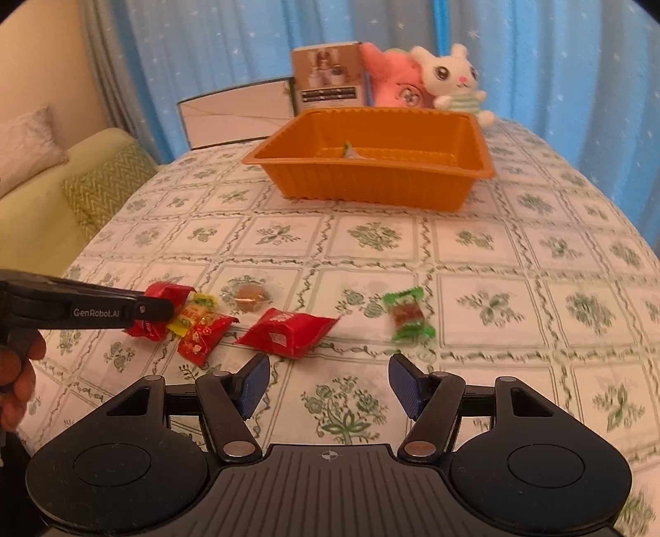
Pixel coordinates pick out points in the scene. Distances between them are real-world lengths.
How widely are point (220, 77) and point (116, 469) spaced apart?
120.6 cm

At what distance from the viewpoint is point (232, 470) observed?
49mm

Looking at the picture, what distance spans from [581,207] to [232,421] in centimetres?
44.9

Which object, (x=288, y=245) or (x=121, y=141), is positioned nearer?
(x=288, y=245)

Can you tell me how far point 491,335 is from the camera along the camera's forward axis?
199mm

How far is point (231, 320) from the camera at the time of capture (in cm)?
22.9

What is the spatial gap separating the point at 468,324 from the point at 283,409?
144 mm

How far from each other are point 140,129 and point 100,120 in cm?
32.2

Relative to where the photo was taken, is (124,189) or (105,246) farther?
(124,189)

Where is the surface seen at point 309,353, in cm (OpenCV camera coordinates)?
(-1.4, 4.7, 21.2)

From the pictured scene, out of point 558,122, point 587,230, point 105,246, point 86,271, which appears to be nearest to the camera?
point 587,230

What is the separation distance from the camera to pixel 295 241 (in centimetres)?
31.0

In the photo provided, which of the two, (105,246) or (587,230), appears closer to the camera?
(587,230)

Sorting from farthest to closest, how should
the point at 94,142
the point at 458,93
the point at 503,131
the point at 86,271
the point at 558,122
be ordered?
the point at 94,142 > the point at 558,122 > the point at 503,131 > the point at 458,93 > the point at 86,271

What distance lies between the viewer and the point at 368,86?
1.710ft

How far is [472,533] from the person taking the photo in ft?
0.108

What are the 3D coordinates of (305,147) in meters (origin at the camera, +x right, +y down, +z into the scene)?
(-0.036, -0.210, 0.435)

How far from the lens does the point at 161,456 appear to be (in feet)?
0.161

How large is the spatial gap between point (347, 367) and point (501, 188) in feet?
1.028

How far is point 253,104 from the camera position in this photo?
21.48 inches

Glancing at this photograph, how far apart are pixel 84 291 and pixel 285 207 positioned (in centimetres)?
26.5

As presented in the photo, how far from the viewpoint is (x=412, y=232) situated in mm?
296

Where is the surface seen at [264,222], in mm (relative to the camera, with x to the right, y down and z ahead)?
(-74, -73, 346)
